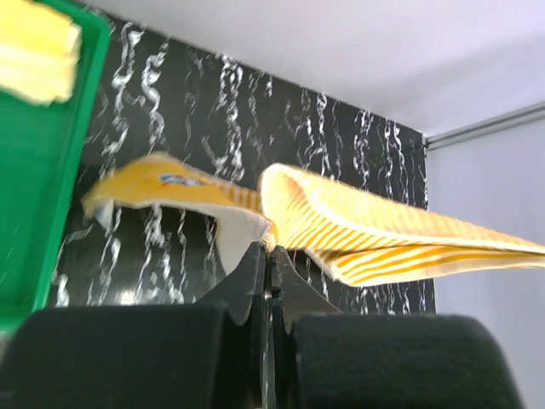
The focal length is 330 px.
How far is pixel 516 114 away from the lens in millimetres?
773

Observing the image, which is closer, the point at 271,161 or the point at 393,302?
the point at 271,161

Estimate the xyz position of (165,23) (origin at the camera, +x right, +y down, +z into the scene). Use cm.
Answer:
(-16.4, -28.0, 50.0)

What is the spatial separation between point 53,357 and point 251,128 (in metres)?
0.581

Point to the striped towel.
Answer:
(383, 234)

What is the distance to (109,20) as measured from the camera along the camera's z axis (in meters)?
0.473

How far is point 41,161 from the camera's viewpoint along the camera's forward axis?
399 mm

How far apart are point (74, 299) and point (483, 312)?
87.1cm

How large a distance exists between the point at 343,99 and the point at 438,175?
0.403 metres

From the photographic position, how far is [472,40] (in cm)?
52.5

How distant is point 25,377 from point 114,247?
0.452 meters

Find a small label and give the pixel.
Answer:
(174, 180)

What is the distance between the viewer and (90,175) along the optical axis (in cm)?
43.4

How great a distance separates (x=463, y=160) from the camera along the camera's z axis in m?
0.883

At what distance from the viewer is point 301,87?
2.209 ft

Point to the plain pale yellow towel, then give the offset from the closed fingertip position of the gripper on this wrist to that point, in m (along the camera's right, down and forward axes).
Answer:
[34, 51], offset (-0.274, -0.199, 0.230)

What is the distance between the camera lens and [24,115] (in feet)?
1.294

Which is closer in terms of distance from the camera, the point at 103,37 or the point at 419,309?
the point at 103,37

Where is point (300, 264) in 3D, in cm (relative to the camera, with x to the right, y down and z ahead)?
(4.8, 10.4, 60.9)

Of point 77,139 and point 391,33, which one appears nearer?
point 77,139
